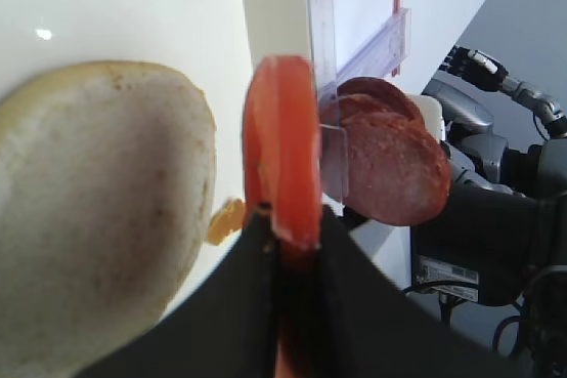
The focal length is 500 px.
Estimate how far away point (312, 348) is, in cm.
10.0
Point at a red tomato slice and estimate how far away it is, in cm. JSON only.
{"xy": [281, 137], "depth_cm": 9.3}
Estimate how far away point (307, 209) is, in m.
0.094
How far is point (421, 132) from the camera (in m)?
0.220
